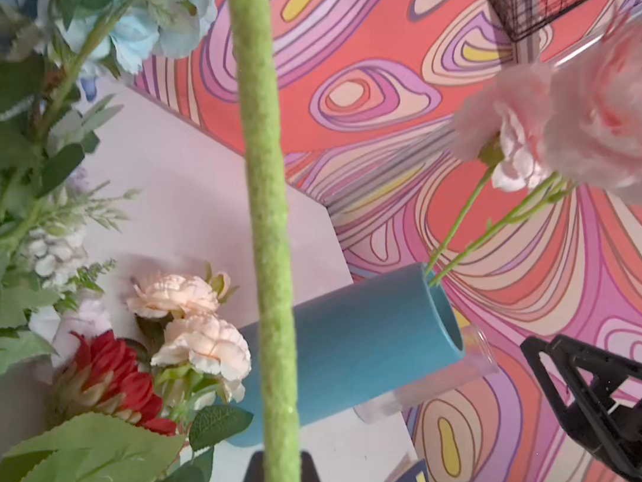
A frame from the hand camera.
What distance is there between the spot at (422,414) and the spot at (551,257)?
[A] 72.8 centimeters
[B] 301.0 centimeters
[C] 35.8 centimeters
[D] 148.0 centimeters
[C]
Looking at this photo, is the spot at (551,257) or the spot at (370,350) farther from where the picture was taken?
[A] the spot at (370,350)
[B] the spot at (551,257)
[B]
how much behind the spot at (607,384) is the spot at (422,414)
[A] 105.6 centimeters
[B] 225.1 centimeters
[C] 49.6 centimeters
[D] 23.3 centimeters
[C]
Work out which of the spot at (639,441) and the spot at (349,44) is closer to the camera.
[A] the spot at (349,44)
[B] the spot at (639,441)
[B]
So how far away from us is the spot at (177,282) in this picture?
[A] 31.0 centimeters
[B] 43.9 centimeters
[A]
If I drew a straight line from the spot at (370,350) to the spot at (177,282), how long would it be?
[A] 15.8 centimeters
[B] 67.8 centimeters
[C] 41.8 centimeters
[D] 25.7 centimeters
[A]
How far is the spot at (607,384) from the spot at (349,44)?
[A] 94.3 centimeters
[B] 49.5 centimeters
[B]
